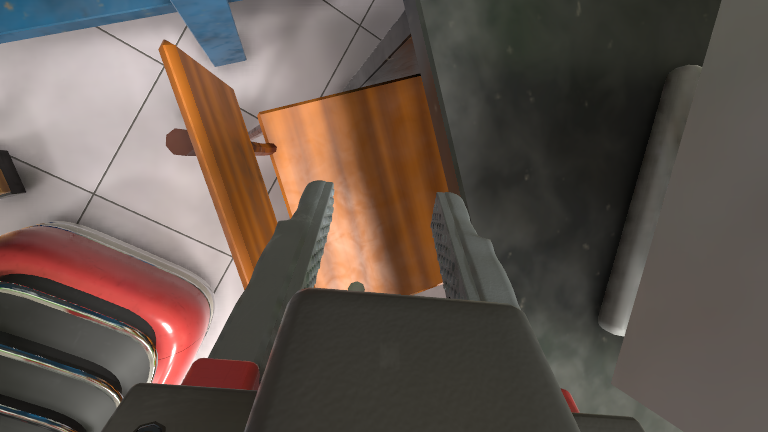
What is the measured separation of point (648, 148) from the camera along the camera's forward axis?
1.212 ft

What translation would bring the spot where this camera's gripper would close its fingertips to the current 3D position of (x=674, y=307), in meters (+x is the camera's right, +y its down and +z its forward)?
(0.155, 0.054, 0.038)

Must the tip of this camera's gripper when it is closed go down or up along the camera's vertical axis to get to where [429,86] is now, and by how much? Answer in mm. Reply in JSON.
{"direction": "up", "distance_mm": 105}

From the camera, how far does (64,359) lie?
2.208 feet

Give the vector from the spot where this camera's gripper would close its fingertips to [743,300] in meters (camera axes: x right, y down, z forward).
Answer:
(0.166, 0.044, 0.010)

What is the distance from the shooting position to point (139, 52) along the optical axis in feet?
2.995

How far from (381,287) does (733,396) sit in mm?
513

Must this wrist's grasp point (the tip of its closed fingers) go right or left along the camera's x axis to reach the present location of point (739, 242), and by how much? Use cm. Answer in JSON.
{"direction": "right", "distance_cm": 17.0}

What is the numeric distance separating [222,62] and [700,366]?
3.358ft

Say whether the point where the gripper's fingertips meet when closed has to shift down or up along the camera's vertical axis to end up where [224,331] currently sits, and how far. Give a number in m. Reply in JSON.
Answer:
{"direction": "down", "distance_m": 0.030}

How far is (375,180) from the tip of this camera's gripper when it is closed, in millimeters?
469

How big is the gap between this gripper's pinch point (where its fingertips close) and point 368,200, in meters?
0.468

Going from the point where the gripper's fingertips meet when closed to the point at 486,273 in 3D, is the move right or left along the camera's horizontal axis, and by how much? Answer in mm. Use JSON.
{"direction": "right", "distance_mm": 30}

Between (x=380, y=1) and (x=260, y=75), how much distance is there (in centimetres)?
37.8

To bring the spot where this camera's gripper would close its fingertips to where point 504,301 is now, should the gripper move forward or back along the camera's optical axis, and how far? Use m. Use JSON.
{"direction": "back", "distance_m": 0.066}

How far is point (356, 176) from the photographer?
0.626 m

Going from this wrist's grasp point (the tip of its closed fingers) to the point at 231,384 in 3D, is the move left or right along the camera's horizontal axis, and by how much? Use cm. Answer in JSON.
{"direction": "left", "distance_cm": 2.7}

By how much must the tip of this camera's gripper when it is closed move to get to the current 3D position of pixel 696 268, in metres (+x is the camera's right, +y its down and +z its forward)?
(0.162, 0.032, 0.032)

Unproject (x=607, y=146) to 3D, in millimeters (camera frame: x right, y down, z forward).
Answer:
(211, -66, 367)

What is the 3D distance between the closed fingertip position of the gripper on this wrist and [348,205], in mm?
463
